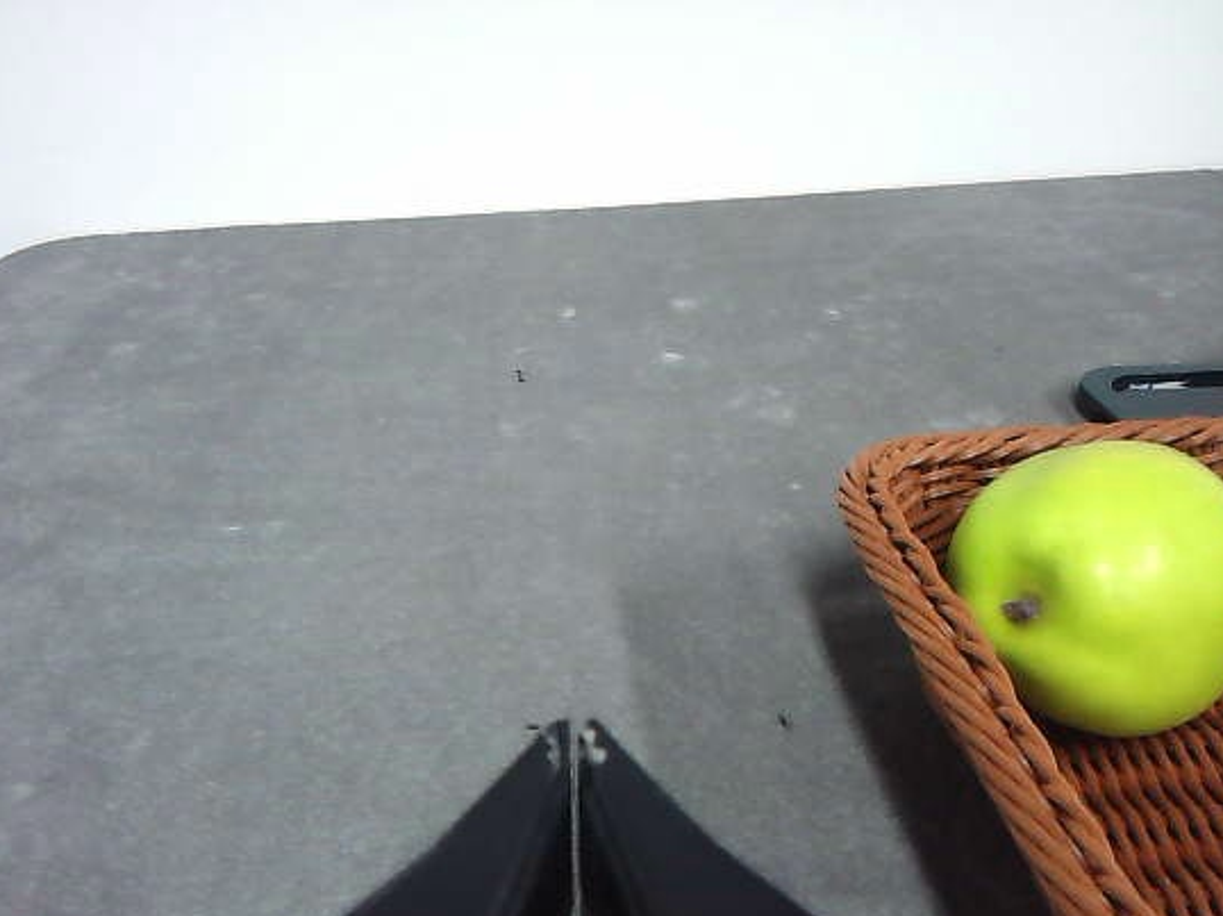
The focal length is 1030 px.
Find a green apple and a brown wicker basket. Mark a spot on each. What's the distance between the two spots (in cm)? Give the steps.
Green apple: pixel (1117, 587), depth ≈ 23.0 cm
Brown wicker basket: pixel (955, 635), depth ≈ 22.7 cm
Difference across the image ≈ 3.8 cm
Depth difference = 23.0 - 22.7 = 0.3 cm
Total distance = √(difference across the image² + depth difference²) = √(3.8² + 0.3²) = 3.8 cm
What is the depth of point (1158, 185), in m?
0.707
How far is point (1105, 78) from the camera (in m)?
0.694
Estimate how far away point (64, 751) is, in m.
0.296
